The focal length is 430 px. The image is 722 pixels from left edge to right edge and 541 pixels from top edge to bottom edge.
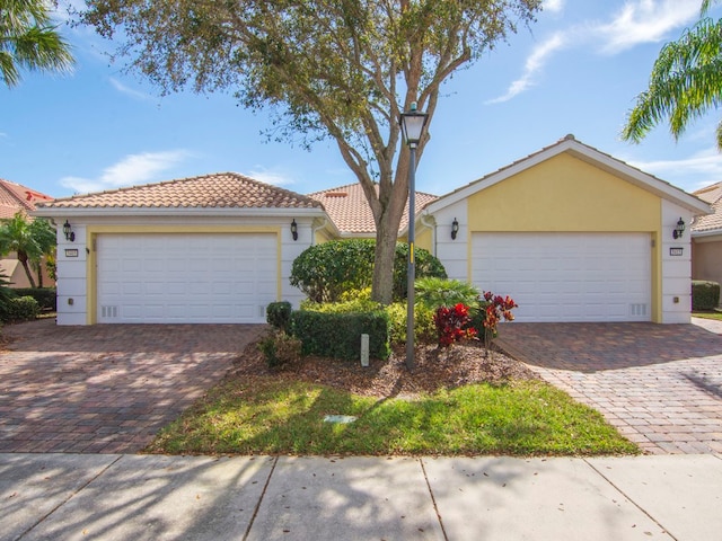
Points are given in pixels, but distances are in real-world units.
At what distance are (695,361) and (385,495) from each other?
21.8ft

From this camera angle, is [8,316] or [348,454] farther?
[8,316]

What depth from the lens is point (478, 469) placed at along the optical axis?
358 centimetres

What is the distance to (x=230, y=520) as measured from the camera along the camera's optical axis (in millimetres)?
2906

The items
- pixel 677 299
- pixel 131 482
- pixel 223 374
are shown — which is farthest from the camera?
pixel 677 299

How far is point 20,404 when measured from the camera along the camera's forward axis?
16.9ft

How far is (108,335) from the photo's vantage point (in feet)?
31.4

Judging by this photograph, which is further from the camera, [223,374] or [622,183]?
[622,183]

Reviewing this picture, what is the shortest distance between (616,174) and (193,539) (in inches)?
464

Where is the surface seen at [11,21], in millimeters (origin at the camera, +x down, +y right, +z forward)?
(-5327, -7478, 9188)

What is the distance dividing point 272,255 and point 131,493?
8098mm

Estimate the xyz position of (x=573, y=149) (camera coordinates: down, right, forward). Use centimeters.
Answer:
(-299, 525, 1059)

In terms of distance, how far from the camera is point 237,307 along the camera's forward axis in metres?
11.0

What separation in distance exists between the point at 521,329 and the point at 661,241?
4513 millimetres

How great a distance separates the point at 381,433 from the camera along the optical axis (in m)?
4.18

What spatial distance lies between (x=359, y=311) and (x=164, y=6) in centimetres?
636

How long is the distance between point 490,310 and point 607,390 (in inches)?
75.1

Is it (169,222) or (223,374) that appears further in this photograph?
(169,222)

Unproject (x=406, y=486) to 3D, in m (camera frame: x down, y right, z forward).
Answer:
(1.68, 0.36, 3.33)

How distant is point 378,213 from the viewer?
8234mm

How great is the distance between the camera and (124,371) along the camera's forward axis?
6.64 m

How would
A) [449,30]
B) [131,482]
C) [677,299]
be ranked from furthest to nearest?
[677,299] → [449,30] → [131,482]

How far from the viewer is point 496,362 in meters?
6.50
